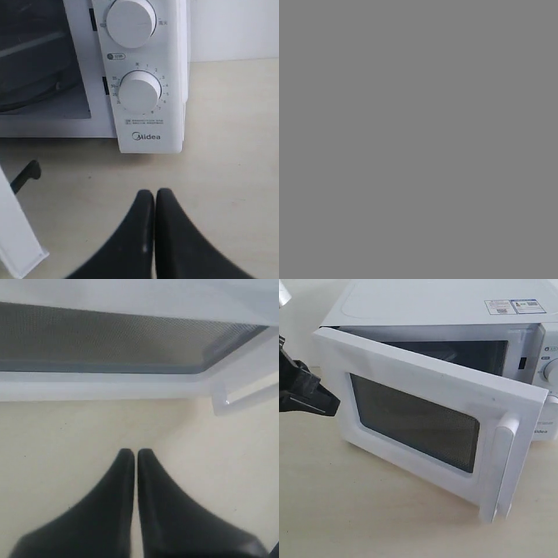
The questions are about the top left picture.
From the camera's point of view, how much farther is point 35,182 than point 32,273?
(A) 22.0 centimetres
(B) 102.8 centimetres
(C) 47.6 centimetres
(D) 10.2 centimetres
D
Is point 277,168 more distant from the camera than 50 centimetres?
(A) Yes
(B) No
B
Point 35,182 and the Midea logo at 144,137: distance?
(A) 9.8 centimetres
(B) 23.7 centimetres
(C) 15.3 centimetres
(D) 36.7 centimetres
C
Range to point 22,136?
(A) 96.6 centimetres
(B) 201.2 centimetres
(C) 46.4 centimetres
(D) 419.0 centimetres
C
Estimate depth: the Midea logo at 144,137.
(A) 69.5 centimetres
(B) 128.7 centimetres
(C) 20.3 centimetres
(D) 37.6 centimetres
D
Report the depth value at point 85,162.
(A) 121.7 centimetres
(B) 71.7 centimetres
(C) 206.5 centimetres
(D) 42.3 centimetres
D
